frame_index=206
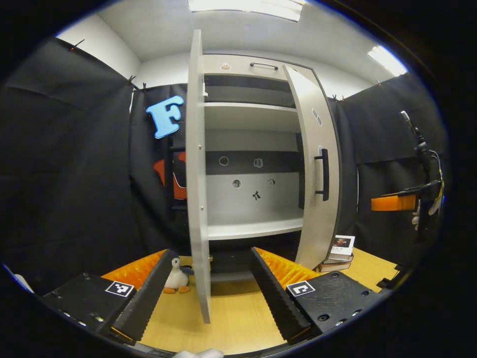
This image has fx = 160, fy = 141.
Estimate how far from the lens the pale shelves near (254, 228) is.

21.2 inches

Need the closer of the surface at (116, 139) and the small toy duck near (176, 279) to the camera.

the small toy duck near (176, 279)

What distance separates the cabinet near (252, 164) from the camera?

30.6 inches

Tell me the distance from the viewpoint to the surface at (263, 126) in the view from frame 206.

28.3 inches

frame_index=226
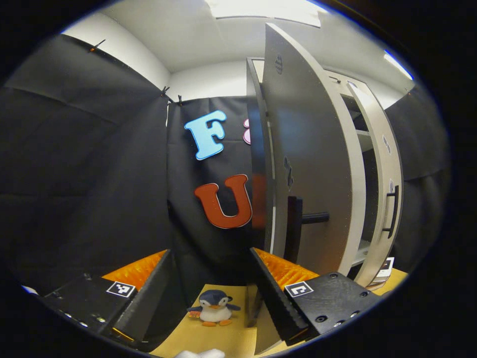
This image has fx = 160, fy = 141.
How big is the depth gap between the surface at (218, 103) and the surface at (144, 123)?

12.8 inches

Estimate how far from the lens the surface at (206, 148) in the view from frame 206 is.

28.4 inches

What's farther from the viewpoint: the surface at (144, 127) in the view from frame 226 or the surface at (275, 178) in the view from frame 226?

the surface at (144, 127) in the view from frame 226

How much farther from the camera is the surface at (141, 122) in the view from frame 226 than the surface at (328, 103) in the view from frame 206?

7.2 inches

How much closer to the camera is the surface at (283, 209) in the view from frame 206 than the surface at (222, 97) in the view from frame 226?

9.3 inches

